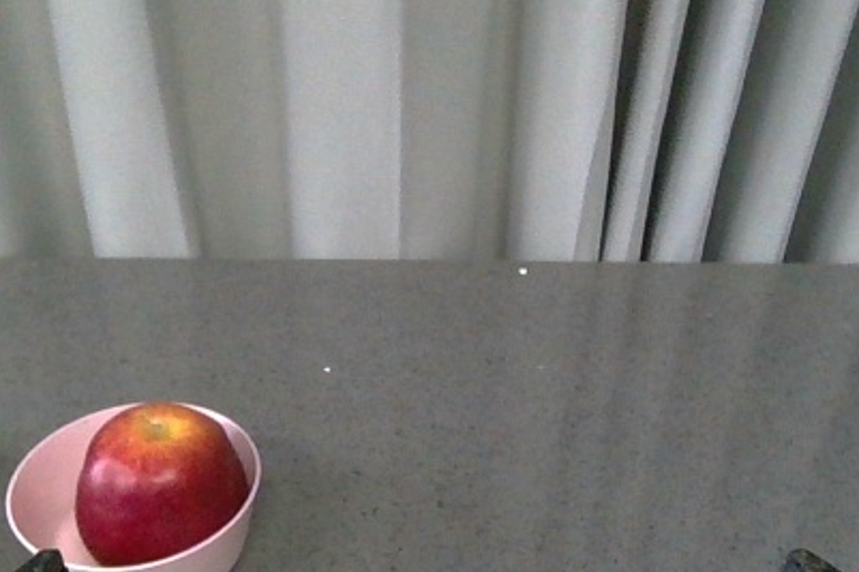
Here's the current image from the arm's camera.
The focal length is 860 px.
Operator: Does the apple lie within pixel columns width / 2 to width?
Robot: no
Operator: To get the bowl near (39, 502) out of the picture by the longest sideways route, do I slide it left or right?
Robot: right
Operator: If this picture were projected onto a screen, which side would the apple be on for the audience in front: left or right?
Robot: left
